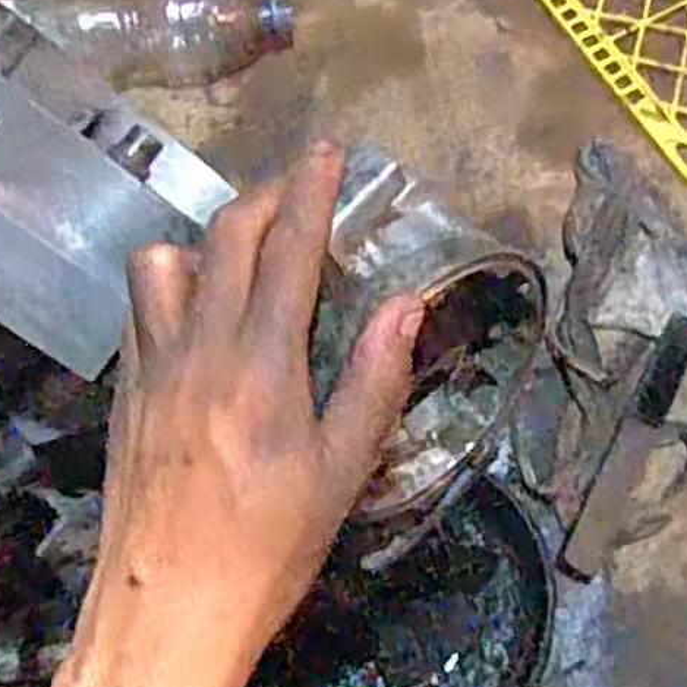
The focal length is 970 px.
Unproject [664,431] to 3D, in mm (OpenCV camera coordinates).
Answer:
(252, 69, 752)

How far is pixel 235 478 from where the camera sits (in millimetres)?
273

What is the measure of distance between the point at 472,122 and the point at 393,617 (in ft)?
1.448

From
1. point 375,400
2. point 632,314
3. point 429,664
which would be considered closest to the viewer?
point 375,400

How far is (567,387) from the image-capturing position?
75.6 centimetres

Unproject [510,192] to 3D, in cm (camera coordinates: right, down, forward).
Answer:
(14.7, -13.3, 84.2)

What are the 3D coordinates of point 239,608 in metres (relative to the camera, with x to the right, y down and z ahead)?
(-0.028, 0.072, 0.270)

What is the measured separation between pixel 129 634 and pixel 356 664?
1.470ft

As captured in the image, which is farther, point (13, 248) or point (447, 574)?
point (447, 574)

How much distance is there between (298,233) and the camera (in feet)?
0.945

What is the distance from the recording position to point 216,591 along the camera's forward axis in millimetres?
269

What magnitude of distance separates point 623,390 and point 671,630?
0.182 m

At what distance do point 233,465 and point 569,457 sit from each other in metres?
0.510

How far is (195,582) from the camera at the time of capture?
270mm

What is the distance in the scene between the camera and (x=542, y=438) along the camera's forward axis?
29.22 inches

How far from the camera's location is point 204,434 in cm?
27.8

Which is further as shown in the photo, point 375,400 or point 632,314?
point 632,314

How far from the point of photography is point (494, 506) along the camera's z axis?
73.3 centimetres

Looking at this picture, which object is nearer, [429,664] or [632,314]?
[429,664]

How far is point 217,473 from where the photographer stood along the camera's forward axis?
27.5cm

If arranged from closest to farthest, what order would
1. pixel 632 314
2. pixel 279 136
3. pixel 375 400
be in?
1. pixel 375 400
2. pixel 632 314
3. pixel 279 136

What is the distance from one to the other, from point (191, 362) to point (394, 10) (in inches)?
27.90

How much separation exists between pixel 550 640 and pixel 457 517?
0.360 ft
